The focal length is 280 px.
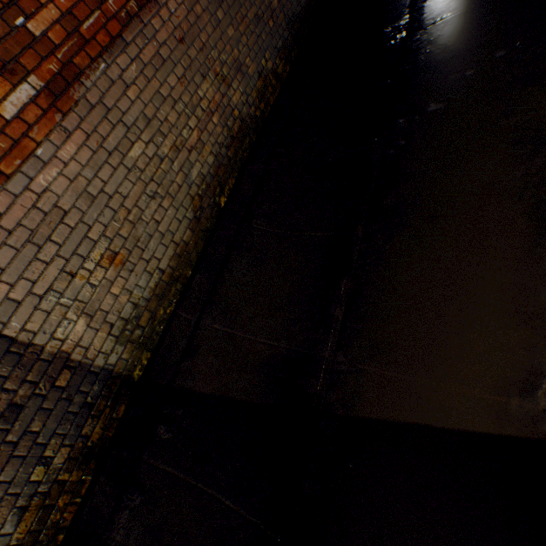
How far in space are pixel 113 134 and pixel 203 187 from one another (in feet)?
3.18

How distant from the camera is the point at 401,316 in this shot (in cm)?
227

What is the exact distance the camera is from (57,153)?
2066 mm

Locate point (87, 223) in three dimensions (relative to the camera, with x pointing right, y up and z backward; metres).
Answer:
(-1.49, 0.40, -2.24)

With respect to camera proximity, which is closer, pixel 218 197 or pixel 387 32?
pixel 218 197

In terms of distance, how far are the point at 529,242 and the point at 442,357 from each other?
1.06 meters

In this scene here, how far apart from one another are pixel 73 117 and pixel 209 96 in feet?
5.04

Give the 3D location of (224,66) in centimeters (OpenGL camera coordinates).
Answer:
(-59, 246, -332)

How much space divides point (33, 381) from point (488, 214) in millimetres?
3711

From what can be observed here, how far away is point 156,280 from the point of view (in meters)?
2.70

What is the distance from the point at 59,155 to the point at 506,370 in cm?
342

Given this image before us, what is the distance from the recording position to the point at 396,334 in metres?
2.22

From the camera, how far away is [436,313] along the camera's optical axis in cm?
214

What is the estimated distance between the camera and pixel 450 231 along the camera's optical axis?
7.86 feet

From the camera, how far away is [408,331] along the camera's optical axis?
2184 millimetres

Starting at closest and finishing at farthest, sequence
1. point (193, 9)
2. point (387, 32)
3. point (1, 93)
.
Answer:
point (1, 93)
point (193, 9)
point (387, 32)

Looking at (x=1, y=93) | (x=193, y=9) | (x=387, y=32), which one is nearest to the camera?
(x=1, y=93)

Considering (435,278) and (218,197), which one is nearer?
(435,278)

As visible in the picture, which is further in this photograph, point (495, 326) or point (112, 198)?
point (112, 198)

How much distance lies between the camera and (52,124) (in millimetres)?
2042

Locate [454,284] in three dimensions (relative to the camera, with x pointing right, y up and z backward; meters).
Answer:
(1.41, -0.09, -2.17)

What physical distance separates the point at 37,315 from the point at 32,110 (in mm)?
1446

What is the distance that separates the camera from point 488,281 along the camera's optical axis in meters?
2.05
